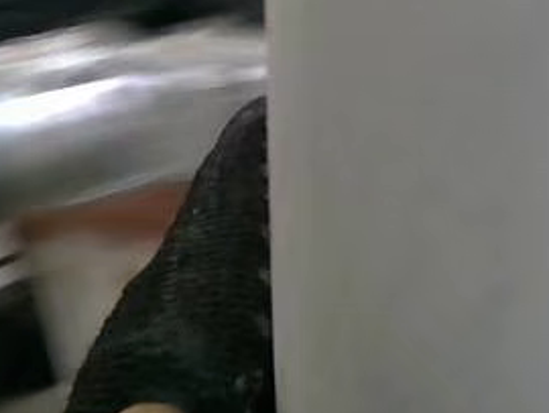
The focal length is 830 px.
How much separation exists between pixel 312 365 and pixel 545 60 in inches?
1.04

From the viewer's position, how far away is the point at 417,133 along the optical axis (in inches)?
2.14

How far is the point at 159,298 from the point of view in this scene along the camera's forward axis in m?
0.065

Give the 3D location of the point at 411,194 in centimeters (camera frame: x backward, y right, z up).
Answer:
(-5.5, 0.9, 0.1)

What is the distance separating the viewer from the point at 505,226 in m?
0.054

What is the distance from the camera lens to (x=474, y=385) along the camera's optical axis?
55 millimetres

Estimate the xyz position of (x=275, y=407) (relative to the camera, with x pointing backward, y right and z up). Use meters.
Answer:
(-0.063, 0.000, -0.014)

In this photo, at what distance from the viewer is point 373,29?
54 millimetres

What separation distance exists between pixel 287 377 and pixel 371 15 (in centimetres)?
2.6

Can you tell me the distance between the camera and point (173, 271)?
0.068 metres

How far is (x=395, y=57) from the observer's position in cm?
5.4

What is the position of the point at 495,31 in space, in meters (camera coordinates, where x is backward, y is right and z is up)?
(-0.050, 0.014, 0.011)

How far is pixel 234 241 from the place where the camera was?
2.79 inches

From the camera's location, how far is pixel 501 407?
0.056 m
